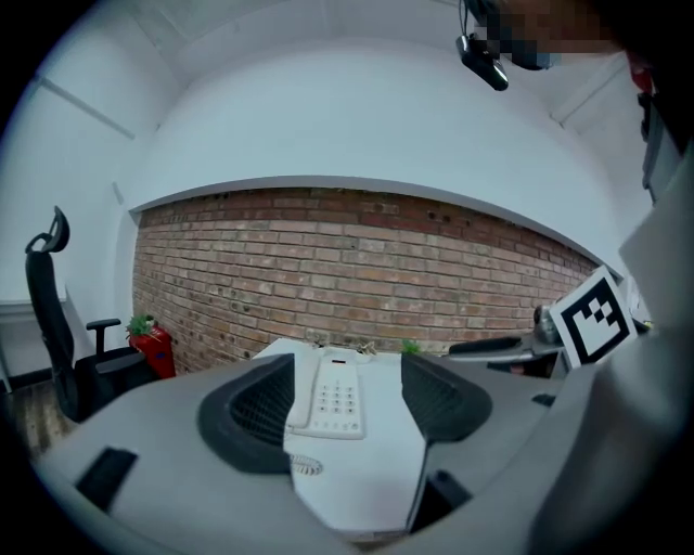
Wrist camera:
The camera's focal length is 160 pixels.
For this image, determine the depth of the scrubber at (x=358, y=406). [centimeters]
I'd need a view that shows the scrubber, and this one doesn't.
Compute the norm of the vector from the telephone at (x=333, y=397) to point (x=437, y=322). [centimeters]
roughly 54.0 cm
